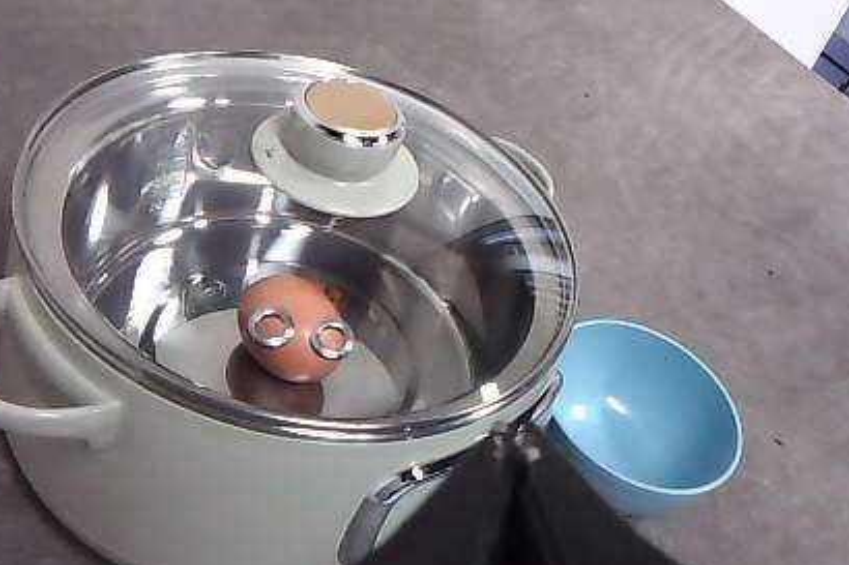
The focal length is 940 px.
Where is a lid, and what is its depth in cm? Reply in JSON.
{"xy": [197, 174], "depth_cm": 45.4}
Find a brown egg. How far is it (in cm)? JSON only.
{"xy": [295, 330], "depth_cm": 41.7}
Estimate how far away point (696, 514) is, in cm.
53.8
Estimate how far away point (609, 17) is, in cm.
100.4
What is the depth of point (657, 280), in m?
0.69
